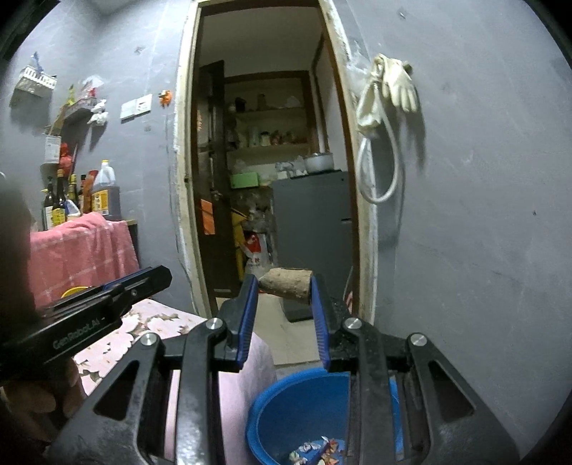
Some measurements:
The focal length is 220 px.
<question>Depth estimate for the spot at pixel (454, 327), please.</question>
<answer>44.5 cm</answer>
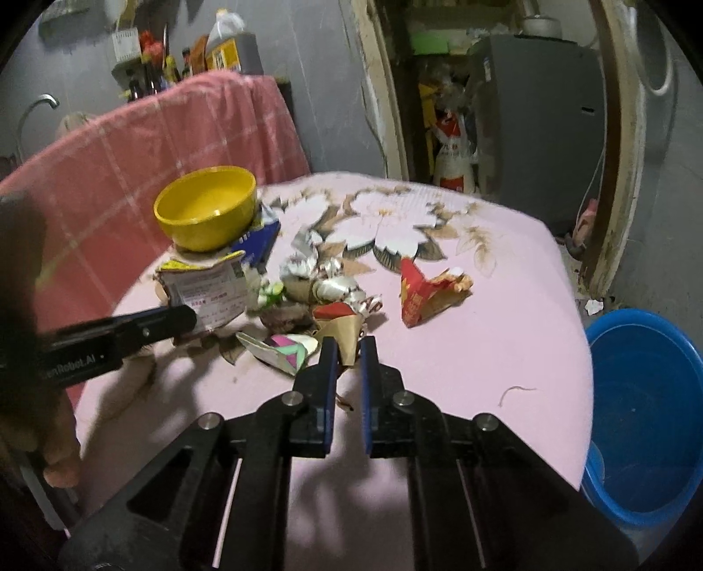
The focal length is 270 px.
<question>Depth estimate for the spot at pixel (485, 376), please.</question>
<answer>13.7 cm</answer>
